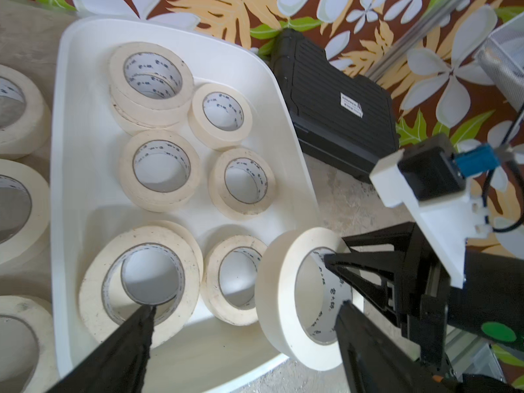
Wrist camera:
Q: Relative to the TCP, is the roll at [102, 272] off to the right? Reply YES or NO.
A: NO.
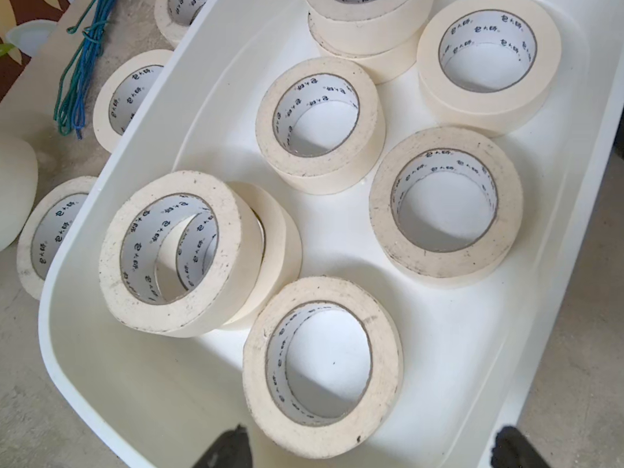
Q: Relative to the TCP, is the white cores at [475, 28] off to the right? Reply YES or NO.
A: YES.
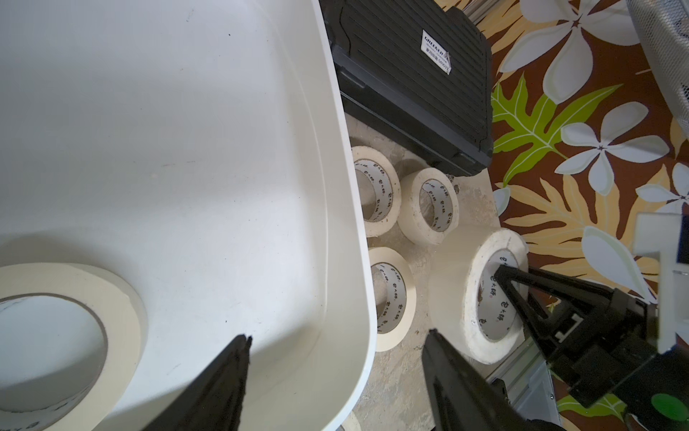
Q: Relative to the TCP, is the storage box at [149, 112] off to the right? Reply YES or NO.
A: NO.
